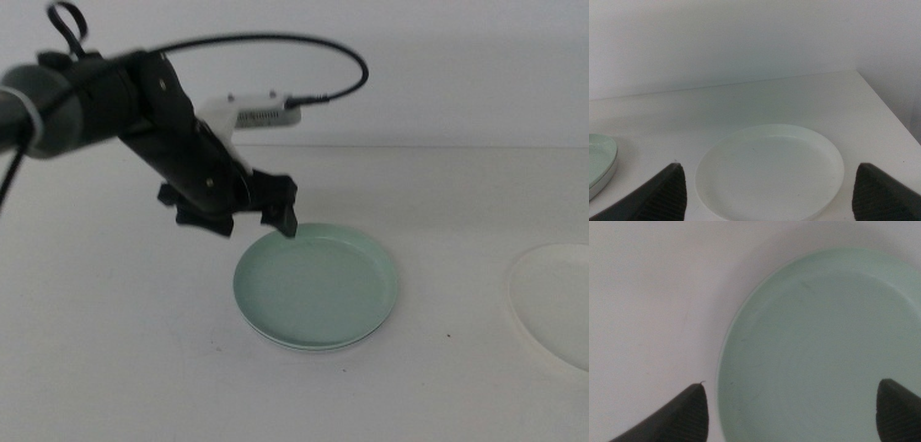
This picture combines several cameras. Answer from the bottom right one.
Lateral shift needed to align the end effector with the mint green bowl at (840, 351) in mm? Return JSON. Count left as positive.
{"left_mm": -41}
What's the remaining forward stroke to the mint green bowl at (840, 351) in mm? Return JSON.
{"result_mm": 94}
